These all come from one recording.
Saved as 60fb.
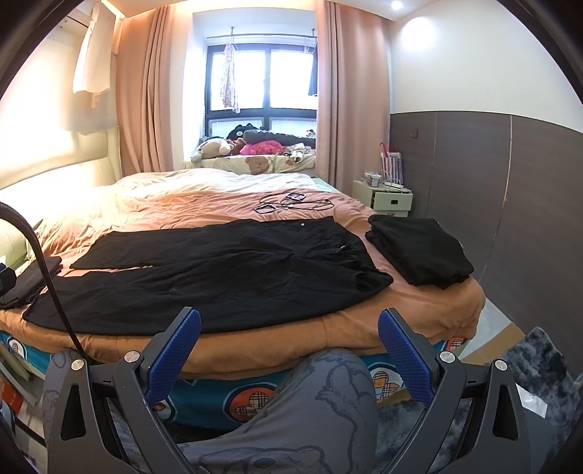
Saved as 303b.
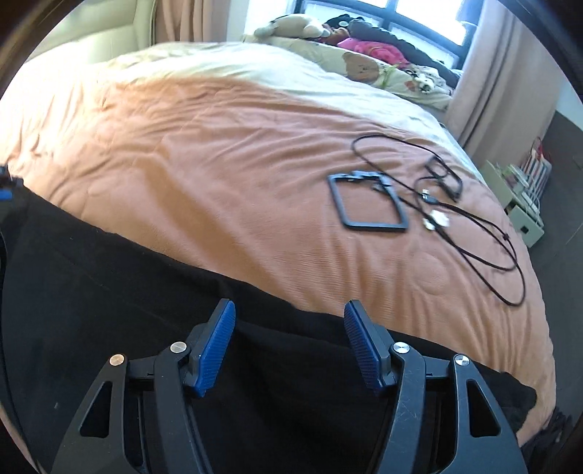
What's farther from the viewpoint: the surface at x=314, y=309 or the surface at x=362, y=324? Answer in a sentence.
The surface at x=314, y=309 is the more distant one.
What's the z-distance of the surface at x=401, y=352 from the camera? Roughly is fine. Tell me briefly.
Looks like 7 cm.
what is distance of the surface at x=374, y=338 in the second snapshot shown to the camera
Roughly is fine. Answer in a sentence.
The depth is 8 cm.
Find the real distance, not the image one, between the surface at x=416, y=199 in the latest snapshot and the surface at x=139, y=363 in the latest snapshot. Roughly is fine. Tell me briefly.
33 cm or so.
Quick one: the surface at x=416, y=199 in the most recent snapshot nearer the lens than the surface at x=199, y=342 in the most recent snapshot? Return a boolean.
false
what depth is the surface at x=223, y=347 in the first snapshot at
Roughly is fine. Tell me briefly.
Close to 32 cm.
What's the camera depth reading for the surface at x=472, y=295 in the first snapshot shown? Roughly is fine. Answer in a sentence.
I'd estimate 40 cm.
